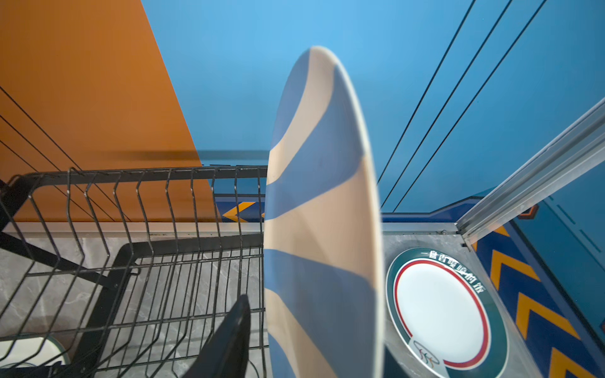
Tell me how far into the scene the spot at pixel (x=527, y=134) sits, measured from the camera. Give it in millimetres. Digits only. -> 338
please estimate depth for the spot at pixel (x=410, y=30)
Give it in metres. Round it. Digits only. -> 0.22
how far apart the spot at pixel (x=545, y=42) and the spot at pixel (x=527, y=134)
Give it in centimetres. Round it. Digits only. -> 15
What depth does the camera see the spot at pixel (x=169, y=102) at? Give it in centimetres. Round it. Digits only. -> 28
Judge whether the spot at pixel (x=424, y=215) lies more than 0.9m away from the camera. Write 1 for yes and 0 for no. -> 0
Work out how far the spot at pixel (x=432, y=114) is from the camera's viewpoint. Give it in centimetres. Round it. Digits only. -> 30
